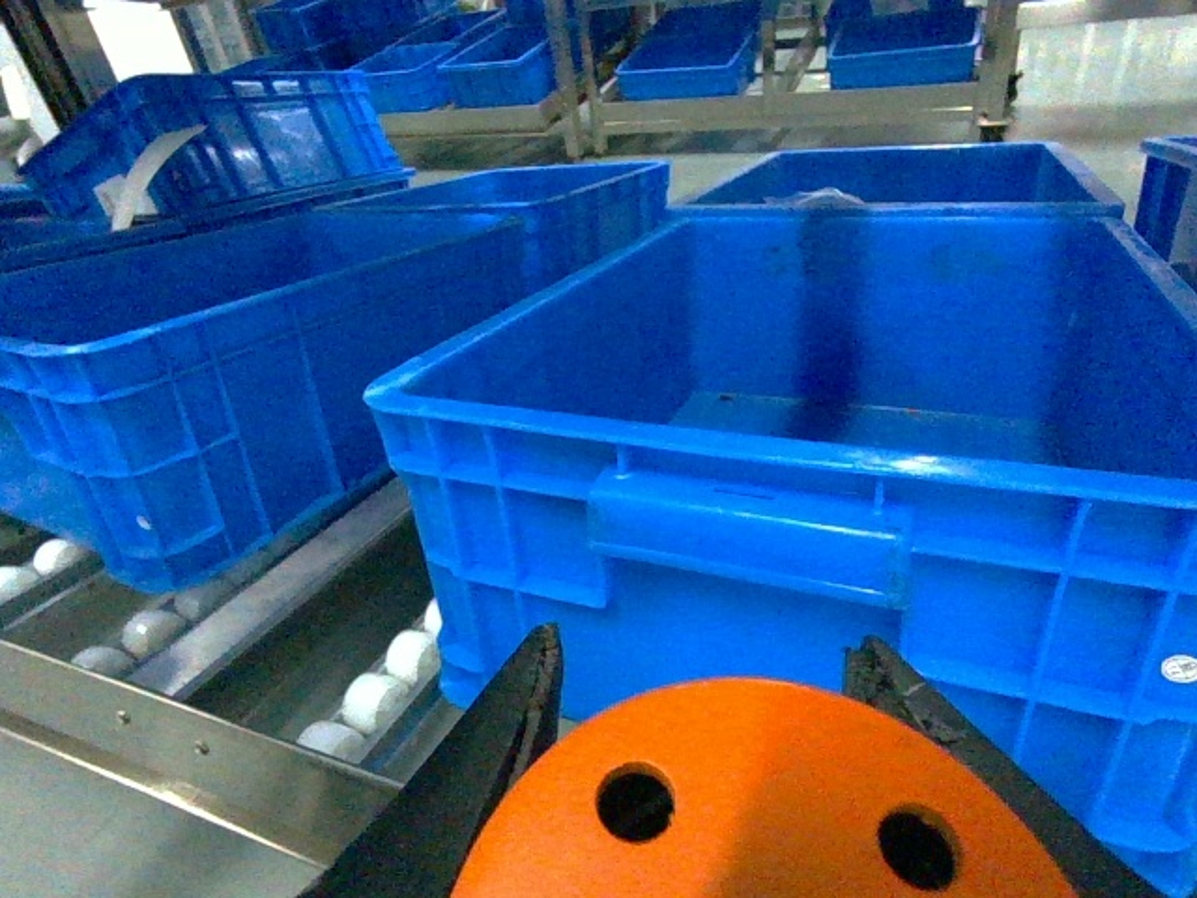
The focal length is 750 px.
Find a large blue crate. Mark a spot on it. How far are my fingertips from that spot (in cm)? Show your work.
Where the fingertips would meet: pixel (676, 631), depth ≈ 10.1 cm
Large blue crate: pixel (999, 178), depth ≈ 93.7 cm
Forward = object depth - fingertip depth = 93.7 - 10.1 = 83.6 cm
Right of the fingertips ≈ 48.5 cm
Down from the fingertips ≈ -38.5 cm
Distance = √(forward² + right² + down²) = √(83.6² + 48.5² + (-38.5)²) = 104.0 cm
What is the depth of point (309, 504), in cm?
55.8
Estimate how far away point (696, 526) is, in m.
0.252
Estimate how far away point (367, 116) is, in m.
1.214
